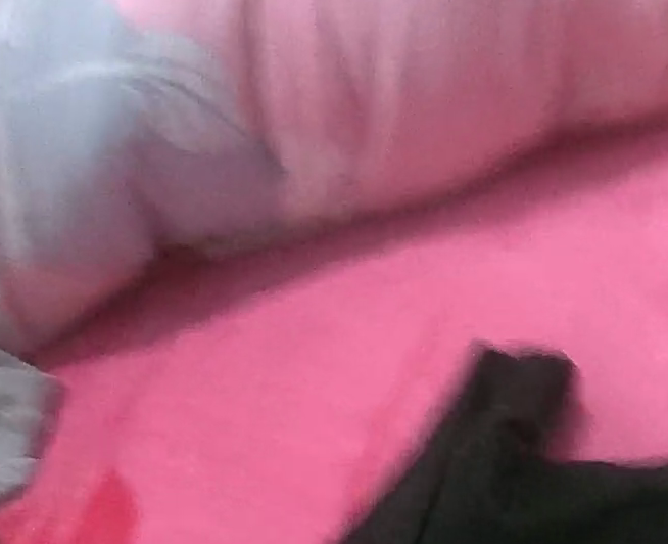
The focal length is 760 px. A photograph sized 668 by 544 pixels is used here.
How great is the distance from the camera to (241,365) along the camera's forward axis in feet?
1.050

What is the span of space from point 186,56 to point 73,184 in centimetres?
7.4

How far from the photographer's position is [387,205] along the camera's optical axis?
0.323 meters

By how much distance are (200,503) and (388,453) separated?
0.255 ft

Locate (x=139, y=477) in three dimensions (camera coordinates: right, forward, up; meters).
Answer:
(-0.082, 0.301, -0.083)

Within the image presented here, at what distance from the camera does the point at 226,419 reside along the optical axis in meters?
0.301

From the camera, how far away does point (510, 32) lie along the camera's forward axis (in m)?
0.257

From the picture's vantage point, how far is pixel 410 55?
26.5cm

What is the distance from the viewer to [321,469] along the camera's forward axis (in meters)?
0.257

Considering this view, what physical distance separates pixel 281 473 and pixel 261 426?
0.026 meters

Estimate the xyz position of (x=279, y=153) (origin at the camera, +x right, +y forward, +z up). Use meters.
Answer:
(-0.022, 0.299, 0.047)

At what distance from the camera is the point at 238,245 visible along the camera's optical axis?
347 millimetres

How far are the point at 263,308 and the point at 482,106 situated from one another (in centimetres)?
13.2

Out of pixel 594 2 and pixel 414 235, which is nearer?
pixel 594 2

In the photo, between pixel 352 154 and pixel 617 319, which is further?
pixel 352 154

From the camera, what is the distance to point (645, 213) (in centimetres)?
27.3

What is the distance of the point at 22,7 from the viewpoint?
28.2 centimetres

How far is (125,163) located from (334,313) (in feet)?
0.347

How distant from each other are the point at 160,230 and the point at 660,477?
24.0 centimetres

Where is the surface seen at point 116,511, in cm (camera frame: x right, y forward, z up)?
(-9.0, 29.2, -9.5)

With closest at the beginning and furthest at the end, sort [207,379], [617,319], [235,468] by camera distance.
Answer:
[617,319], [235,468], [207,379]

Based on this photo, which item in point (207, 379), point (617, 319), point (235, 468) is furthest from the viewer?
point (207, 379)

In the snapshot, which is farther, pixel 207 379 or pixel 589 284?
pixel 207 379
